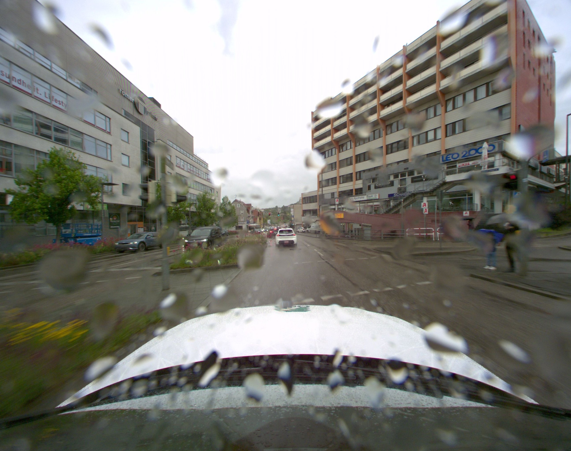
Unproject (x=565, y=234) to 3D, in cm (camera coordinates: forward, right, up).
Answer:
(1732, 2239, -83)

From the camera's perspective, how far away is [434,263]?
337 inches

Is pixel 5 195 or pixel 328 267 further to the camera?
pixel 5 195

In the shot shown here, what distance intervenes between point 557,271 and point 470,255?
142 inches

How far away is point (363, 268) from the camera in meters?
7.83

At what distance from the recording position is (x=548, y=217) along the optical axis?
20.8m

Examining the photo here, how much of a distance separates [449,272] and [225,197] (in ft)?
226

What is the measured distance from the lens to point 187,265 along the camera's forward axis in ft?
26.0

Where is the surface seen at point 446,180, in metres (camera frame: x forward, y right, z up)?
(21.88, 16.06, 4.38)

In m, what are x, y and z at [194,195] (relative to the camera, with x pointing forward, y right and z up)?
(54.13, -24.18, 7.31)

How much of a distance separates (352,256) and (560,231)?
21946 mm

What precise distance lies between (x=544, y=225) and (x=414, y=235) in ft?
43.2

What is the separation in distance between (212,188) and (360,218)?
53.9 m

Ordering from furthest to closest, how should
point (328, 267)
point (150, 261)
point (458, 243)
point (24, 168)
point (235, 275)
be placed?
1. point (24, 168)
2. point (458, 243)
3. point (150, 261)
4. point (328, 267)
5. point (235, 275)

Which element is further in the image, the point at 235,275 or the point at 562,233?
the point at 562,233

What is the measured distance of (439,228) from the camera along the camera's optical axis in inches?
684

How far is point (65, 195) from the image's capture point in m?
17.4

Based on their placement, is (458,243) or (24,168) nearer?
(458,243)

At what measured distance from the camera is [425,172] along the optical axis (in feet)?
98.0

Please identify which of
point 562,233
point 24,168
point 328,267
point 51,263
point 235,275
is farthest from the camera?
point 24,168

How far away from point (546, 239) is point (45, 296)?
26377 mm

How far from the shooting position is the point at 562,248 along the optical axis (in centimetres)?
1021

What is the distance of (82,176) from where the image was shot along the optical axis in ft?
59.0
